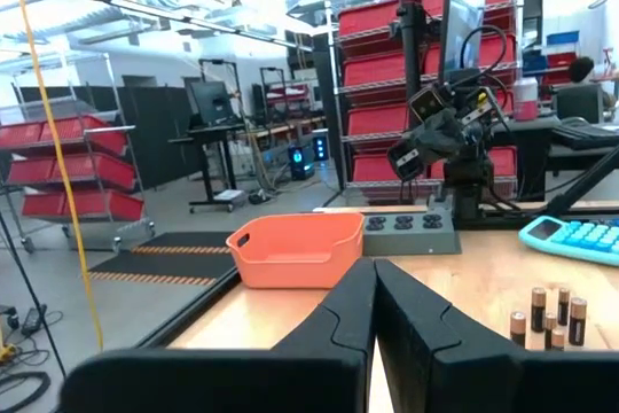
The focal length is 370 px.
Right or left: which way to slide the gripper toward the battery at x=577, y=327? Tell me briefly.

Looks like right.

How far ahead of your fingertips is the battery at x=577, y=327, counting only the way the gripper faces? (Unit: cm) Tell me briefly.

21.1 cm from the fingertips.

I'm the arm. In my wrist camera, how far is the battery at x=577, y=327 above or below where I'm pointing? (Unit: cm) Tell me briefly.

Around 18.1 cm down, I think.

